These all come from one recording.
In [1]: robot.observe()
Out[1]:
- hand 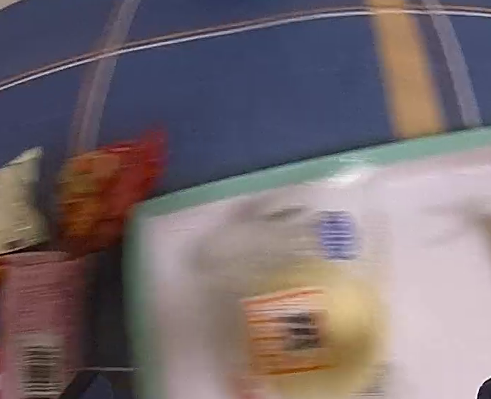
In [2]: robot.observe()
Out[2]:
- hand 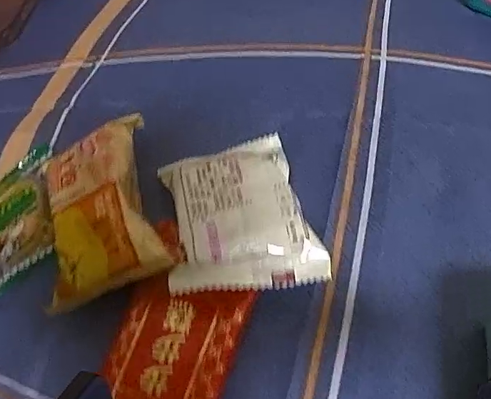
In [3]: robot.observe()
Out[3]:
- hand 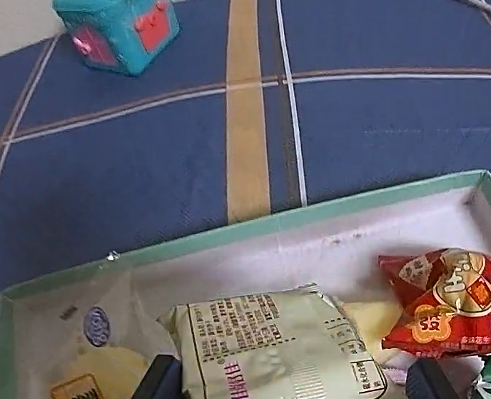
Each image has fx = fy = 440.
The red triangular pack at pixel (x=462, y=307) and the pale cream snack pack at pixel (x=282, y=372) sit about 9.8 centimetres from each other.
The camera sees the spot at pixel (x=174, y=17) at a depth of 36.1 centimetres.
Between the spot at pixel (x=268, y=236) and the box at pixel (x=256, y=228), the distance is 1.0 centimetres.
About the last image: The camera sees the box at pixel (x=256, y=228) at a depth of 22.5 centimetres.
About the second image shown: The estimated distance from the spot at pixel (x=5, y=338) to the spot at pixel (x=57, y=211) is 7.8 centimetres.
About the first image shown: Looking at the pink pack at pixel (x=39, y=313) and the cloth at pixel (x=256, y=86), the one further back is the cloth.
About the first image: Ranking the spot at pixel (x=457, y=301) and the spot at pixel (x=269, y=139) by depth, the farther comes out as the spot at pixel (x=269, y=139).
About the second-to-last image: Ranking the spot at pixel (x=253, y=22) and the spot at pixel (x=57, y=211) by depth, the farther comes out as the spot at pixel (x=253, y=22).
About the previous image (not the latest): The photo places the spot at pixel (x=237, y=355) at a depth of 17.2 centimetres.
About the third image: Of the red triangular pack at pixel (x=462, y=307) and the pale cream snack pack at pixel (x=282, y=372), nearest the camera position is the pale cream snack pack.
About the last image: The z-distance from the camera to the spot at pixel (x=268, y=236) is 23.0 centimetres.
